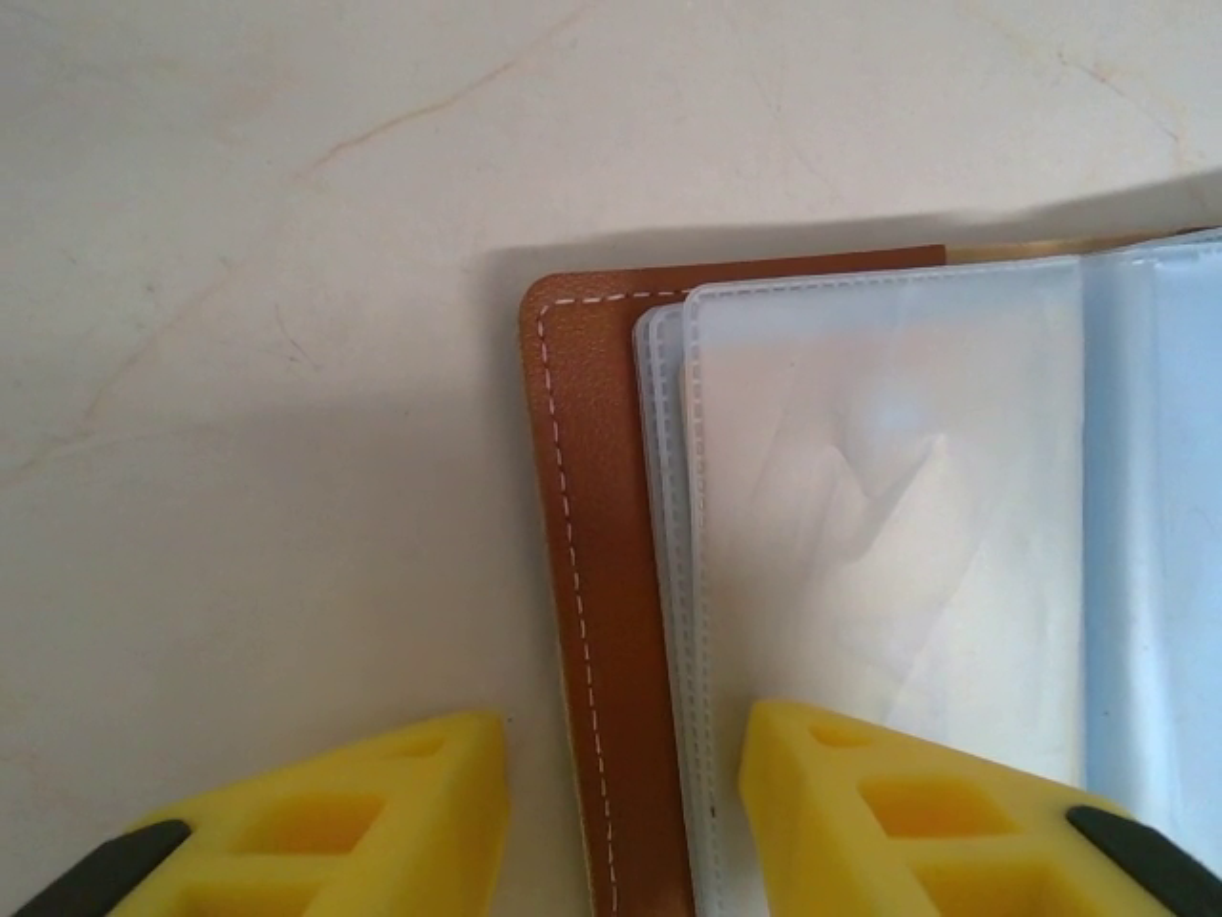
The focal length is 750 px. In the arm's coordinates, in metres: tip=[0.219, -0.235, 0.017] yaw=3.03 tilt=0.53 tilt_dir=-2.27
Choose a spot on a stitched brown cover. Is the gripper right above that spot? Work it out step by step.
Stitched brown cover: at (579, 316)
Spot straight below the gripper: (624, 737)
Error right in the picture ~ -0.006 m
Error up in the picture ~ 0.052 m
Picture right, in the arm's axes = (cos(yaw), sin(yaw)) = (cos(3.03), sin(3.03)) = (-0.994, 0.111)
Picture up, in the arm's axes = (-sin(yaw), cos(yaw)) = (-0.111, -0.994)
Move = error right * picture right + error up * picture up = -0.006 * (-0.994, 0.111) + 0.052 * (-0.111, -0.994) = (0.000, -0.052) m
Target = tip + move = (0.219, -0.235) + (0.000, -0.052) = (0.219, -0.287) m
Distance to move = sqrt(0.000**2 + (-0.052)**2) = 0.052 m
Lined up (within 0.02 m)? 0.052 >= 0.02, so no
